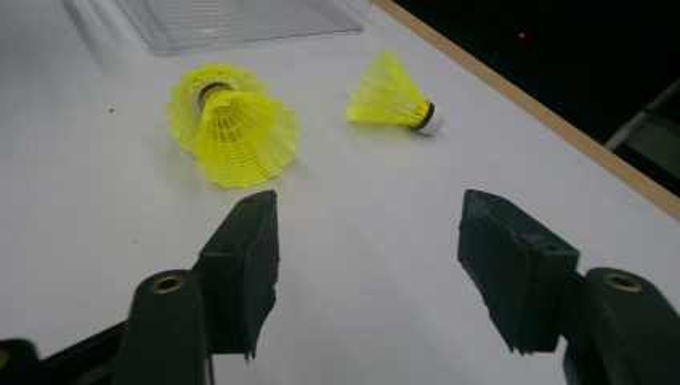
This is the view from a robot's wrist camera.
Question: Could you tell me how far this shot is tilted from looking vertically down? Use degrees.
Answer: 44

